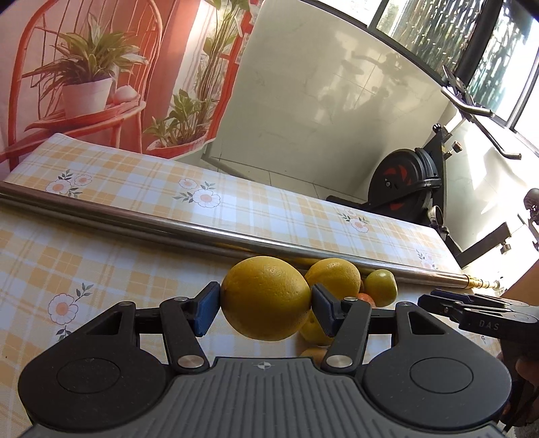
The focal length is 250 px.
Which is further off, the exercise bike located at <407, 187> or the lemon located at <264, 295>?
the exercise bike
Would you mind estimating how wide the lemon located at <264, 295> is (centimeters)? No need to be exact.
5 centimeters
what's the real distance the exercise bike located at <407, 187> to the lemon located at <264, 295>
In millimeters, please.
1219 millimeters
